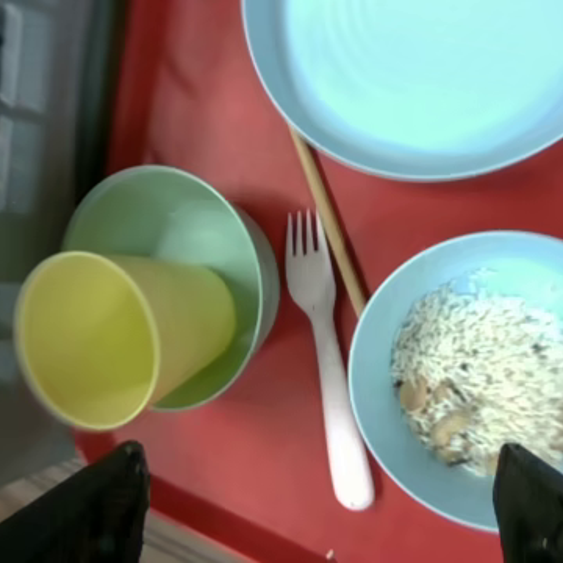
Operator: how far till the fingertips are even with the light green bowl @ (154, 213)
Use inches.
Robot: Approx. 7.5 in.
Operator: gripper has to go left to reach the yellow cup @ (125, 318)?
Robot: Yes.
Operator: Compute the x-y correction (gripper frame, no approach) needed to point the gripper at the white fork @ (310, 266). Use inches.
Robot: Left by 0.2 in, down by 1.2 in.
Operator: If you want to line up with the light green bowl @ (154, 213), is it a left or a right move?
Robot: Left.
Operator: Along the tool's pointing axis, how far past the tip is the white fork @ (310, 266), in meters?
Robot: Approx. 0.168 m.
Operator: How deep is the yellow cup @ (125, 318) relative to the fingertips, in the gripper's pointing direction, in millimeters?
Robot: Approx. 145 mm.
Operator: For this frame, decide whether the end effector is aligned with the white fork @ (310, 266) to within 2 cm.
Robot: No.
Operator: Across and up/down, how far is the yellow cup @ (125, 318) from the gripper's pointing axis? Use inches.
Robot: Left by 3.8 in, down by 1.9 in.
